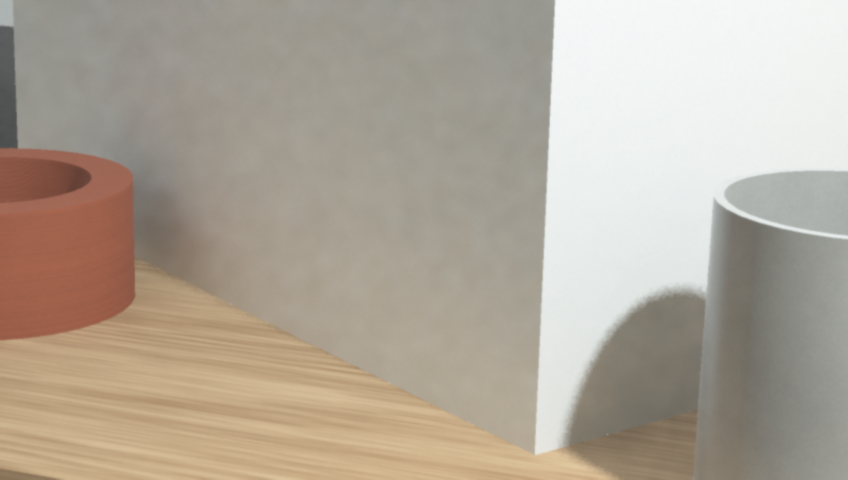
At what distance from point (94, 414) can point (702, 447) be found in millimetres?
202

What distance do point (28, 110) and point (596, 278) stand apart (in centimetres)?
36.8

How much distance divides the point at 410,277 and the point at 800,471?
16.7 centimetres

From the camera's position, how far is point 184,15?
0.706m

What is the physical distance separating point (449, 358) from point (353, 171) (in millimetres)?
77

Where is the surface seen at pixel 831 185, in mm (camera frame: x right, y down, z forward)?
(124, -17, 547)

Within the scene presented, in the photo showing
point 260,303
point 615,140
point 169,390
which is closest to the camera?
point 615,140

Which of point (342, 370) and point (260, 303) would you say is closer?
point (342, 370)

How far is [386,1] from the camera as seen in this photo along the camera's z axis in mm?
596

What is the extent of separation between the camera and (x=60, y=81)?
2.637 ft

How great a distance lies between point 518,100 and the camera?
548 mm

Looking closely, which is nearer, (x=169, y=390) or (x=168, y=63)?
(x=169, y=390)

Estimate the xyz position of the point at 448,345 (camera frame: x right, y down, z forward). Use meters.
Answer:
(0.008, 0.035, 0.596)

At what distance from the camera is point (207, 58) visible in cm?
69.6

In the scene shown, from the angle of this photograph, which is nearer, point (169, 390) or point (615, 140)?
point (615, 140)

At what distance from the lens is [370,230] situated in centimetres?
62.3

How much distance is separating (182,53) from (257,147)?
62 millimetres

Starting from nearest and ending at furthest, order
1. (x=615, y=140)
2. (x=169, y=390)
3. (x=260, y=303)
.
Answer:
(x=615, y=140), (x=169, y=390), (x=260, y=303)

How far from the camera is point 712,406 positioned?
0.513 metres

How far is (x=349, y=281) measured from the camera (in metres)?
0.638

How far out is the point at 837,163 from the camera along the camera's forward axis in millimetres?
624

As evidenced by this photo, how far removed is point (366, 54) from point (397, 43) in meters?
0.019

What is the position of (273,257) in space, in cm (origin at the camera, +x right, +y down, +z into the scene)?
(-5.7, 0.7, 67.8)
